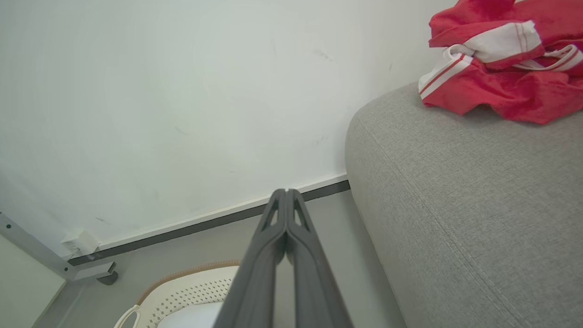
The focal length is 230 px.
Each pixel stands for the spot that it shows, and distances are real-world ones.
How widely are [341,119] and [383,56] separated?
0.18 metres

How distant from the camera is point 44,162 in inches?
26.37

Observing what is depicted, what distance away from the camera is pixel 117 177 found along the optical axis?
0.71 meters

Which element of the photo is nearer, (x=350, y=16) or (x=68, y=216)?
(x=350, y=16)

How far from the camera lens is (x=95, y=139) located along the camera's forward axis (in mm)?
645

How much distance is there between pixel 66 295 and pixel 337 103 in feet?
3.62

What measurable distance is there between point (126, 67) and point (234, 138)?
0.31 m

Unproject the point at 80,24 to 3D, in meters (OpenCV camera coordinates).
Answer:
(-0.479, -0.318, 0.504)

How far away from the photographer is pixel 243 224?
808mm

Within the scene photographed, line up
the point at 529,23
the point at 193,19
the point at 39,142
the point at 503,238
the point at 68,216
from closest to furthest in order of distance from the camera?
the point at 503,238 < the point at 529,23 < the point at 193,19 < the point at 39,142 < the point at 68,216

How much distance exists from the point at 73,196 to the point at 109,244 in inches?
9.23

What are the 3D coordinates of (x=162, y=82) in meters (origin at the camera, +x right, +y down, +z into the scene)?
(-0.327, -0.205, 0.580)

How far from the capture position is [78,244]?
798 millimetres

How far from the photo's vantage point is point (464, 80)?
276 mm

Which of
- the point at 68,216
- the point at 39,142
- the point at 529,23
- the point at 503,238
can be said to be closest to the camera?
the point at 503,238

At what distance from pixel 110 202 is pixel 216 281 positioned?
21.13 inches

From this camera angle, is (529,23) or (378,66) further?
(378,66)

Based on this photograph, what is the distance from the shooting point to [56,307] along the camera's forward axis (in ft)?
2.18

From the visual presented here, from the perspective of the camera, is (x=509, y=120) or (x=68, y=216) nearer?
(x=509, y=120)

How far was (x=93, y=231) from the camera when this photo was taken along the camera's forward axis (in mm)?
827

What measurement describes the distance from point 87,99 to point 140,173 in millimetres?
242

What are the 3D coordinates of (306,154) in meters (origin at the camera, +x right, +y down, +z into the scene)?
(0.046, -0.028, 0.705)

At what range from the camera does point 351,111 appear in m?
0.64
